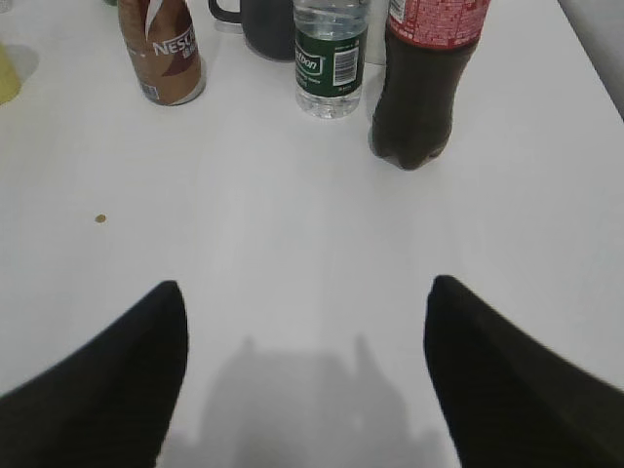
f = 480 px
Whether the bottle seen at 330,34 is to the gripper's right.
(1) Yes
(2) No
(1) Yes
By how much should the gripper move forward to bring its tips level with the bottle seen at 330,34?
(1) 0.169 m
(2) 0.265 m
(2) 0.265 m
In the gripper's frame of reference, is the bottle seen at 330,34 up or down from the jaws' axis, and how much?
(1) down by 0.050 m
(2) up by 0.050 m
(2) up by 0.050 m
